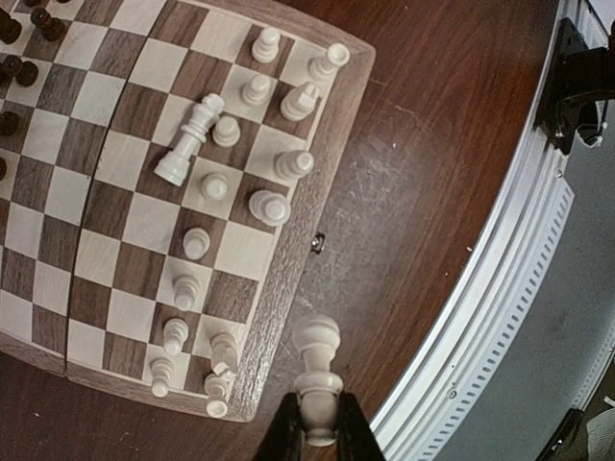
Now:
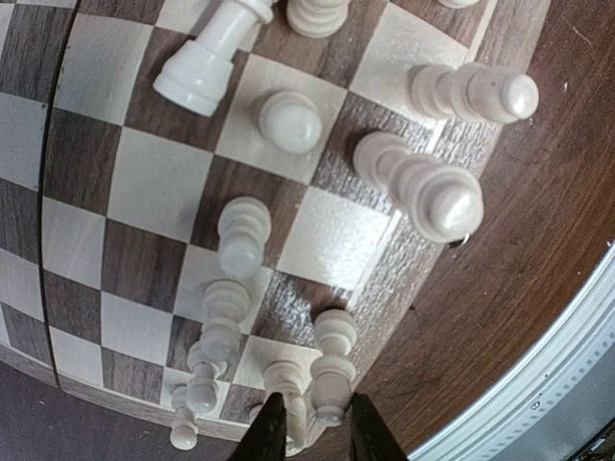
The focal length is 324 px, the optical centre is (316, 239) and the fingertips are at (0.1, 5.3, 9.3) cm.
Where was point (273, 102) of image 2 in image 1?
[207, 179]
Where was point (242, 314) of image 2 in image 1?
[196, 297]
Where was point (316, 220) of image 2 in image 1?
[234, 239]
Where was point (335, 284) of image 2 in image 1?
[249, 277]
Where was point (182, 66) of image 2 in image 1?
[167, 163]
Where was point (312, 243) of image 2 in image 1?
[233, 253]
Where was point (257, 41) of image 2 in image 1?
[199, 150]
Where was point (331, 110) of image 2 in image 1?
[236, 182]
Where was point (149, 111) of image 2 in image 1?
[148, 184]
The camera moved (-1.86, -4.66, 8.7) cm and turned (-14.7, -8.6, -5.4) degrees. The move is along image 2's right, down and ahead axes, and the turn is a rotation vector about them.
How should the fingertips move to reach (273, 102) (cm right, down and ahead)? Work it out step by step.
Match in image 1: (207, 179)
Lens distortion: too large to triangulate
Depth ≈ 7.7 cm
Right of the camera ≈ -1.1 cm
Down from the camera ≈ -3.5 cm
From the fingertips = (right, down, depth) - fingertips = (-1.1, -3.5, 7.7) - (0.1, 5.3, 9.3) = (-1.2, -8.8, -1.6) cm
If I closed now, would that point be between the fingertips? no
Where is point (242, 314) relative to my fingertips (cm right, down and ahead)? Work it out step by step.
Match in image 1: (196, 297)
Lens distortion: small
Corrected for the turn = (196, 297) rotated by (14.7, 8.6, 5.4) degrees = (249, 204)
Parallax in y = 204 - 314 = -110 px
Pixels from centre = 204 - 239 = -35 px
Depth = (focal length * move down - pixels from centre * move ahead) / parallax = (324 * (-4.66) - (-35) * 8.7) / (-110) = (-1509.84 - (-304.5)) / (-110) = -1205.34 / (-110) = 11.0 cm
Right of the camera = (x - centre x) * depth / focal length = (242 - 316) * 11.0 / 324 = -2.5 cm
Down from the camera = (y - centre y) * depth / focal length = (314 - 239) * 11.0 / 324 = 2.5 cm
From the fingertips = (right, down, depth) - fingertips = (-2.5, 2.5, 11.0) - (0.1, 5.3, 9.3) = (-2.6, -2.8, 1.7) cm
If I closed now, would that point be between the fingertips? no
